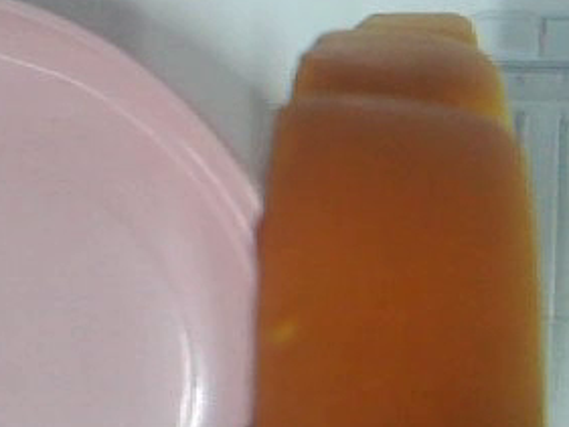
Please tell me the depth of point x=59, y=116 as seen from the camera. Measure in m. Return JSON. -> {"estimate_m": 0.287}
Identify whichever of point x=359, y=417 and point x=110, y=23 lies farther from the camera. Return JSON. -> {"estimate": "point x=110, y=23"}
From the camera, how far is point x=13, y=349 in m? Return JSON. -> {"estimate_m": 0.294}
